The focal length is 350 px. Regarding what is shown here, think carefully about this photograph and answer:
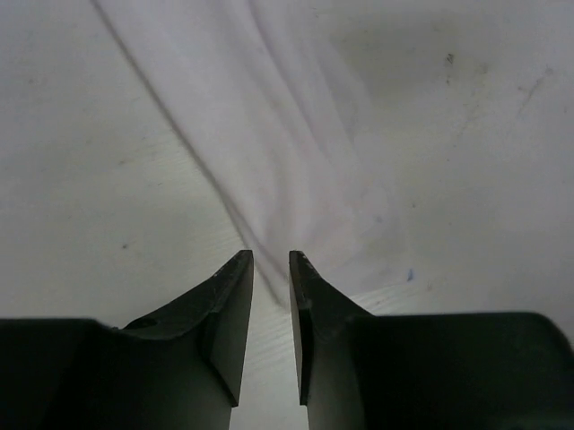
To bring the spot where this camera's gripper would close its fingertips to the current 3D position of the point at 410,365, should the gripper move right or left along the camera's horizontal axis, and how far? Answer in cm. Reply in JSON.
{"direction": "right", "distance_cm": 1.6}

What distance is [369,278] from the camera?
0.242 m

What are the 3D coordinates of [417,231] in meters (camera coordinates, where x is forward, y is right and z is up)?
(0.252, 0.099, -0.008)

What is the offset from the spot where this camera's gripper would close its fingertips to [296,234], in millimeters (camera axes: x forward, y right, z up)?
(80, 15, 7)

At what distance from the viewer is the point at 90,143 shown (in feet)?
0.654

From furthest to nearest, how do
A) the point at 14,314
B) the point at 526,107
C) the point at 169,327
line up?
the point at 526,107 > the point at 14,314 > the point at 169,327

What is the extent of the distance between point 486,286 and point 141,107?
27.6 cm

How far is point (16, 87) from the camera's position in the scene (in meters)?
0.191

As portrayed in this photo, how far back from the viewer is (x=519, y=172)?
0.277 metres

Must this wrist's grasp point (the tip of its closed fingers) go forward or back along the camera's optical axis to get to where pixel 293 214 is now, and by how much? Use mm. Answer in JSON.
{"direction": "forward", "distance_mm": 80}

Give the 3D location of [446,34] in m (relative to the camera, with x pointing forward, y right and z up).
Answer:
(0.262, 0.126, 0.141)

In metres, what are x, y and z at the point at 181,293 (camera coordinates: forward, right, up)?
(0.210, -0.059, -0.044)

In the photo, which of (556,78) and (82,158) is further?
(556,78)

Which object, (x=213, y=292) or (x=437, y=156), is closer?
(x=213, y=292)

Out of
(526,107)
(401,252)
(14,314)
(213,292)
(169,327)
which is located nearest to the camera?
(169,327)

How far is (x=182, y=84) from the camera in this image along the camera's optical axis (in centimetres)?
21.3

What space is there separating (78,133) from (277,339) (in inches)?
6.76

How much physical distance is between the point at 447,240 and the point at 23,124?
28.4 cm

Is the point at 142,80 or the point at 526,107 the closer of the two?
the point at 142,80

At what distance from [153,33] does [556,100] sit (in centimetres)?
31.7

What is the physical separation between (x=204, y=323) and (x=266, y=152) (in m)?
0.164

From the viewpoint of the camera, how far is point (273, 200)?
0.226 m

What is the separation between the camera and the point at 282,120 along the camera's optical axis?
22.8 cm

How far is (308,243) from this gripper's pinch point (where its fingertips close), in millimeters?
85

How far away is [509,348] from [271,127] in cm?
20.9

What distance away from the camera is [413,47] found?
0.836 feet

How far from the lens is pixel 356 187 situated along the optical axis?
0.241 m
